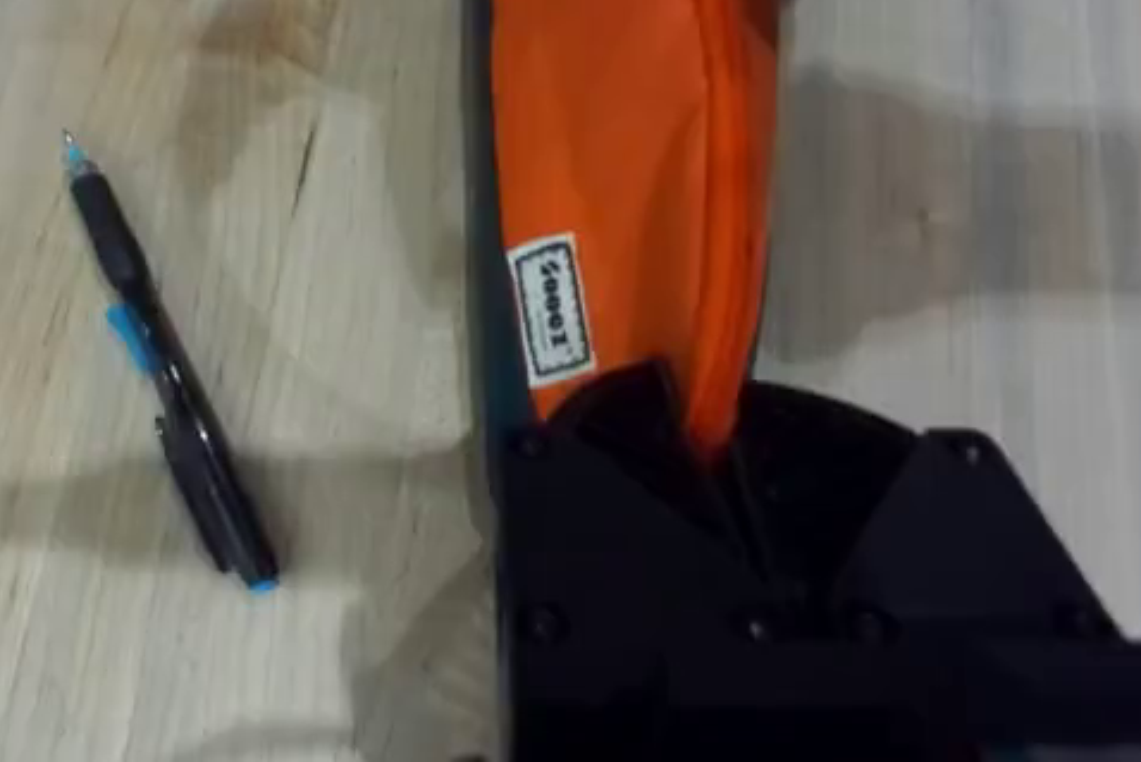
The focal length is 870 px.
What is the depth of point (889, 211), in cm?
30.1
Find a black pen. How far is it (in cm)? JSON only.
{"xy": [194, 443], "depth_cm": 23.7}
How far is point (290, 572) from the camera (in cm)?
23.9
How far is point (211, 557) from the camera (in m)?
0.236
